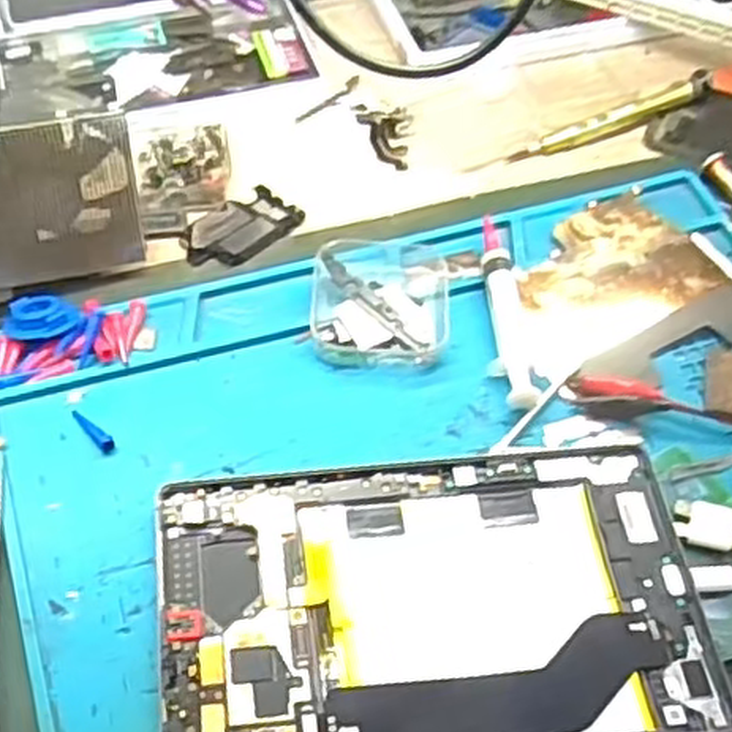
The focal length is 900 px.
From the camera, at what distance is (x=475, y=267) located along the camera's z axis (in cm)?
46.2

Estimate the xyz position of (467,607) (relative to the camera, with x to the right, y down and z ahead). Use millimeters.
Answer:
(39, 94, 342)

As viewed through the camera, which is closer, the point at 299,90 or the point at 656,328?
the point at 656,328

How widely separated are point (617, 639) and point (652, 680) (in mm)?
19

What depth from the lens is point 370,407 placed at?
41.1 cm

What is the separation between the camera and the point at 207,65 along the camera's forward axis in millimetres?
560

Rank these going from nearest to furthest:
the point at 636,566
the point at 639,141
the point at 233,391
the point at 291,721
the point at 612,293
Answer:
the point at 291,721 → the point at 636,566 → the point at 233,391 → the point at 612,293 → the point at 639,141

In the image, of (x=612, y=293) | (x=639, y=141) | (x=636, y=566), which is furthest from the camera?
(x=639, y=141)

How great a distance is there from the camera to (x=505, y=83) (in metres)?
0.563

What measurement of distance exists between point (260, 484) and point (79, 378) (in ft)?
0.336

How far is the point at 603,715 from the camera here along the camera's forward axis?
317mm

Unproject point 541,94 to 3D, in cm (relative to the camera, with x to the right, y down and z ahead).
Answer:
(9.8, -14.9, 56.2)

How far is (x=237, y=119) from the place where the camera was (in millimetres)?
534

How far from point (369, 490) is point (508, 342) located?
10.3 centimetres

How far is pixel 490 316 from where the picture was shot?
0.441 m

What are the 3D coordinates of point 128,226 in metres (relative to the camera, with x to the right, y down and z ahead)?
(-0.115, -0.064, 0.447)

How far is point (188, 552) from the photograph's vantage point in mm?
354

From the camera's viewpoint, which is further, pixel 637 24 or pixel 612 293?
pixel 637 24

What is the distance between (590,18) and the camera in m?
0.615

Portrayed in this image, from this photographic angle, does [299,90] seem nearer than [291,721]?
No

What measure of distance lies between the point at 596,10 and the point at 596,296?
0.771 ft

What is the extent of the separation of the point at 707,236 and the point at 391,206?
15.9cm

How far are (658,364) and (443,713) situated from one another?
0.202m
